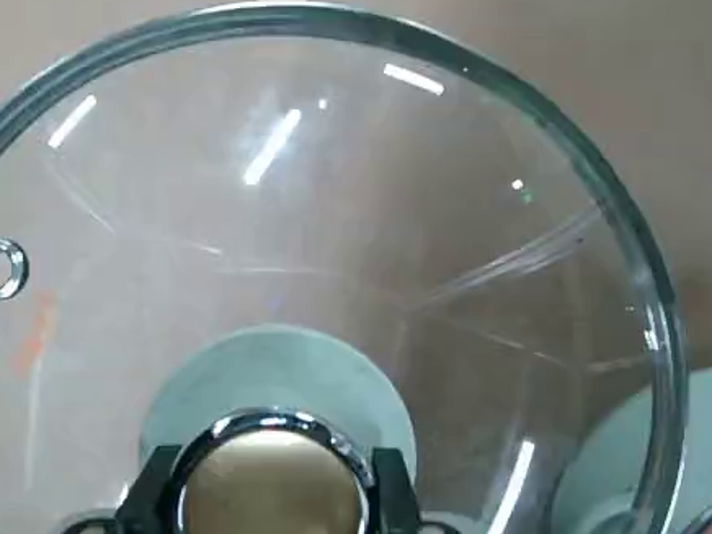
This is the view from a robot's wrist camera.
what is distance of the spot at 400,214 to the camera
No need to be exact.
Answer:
The depth is 14 inches.
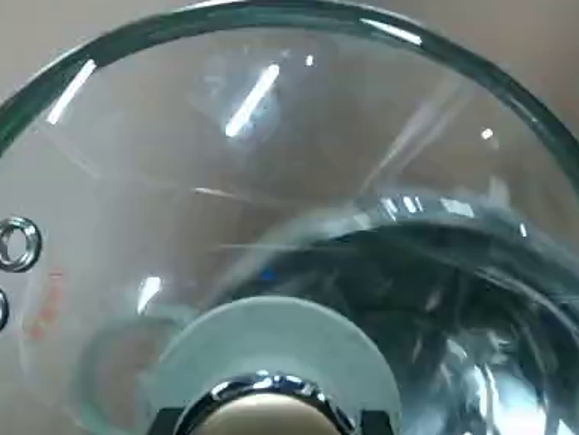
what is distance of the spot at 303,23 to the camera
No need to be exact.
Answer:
The depth is 7 inches.
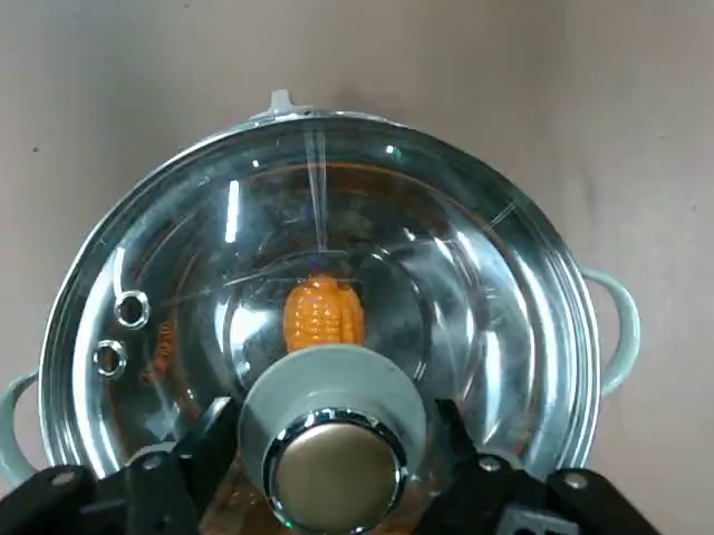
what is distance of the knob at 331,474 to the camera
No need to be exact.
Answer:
The depth is 5 inches.
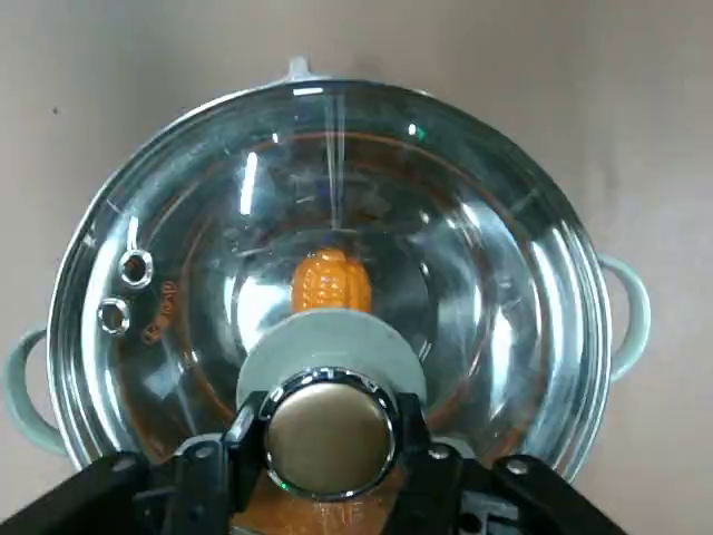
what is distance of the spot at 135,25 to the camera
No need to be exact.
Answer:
The depth is 11 inches.
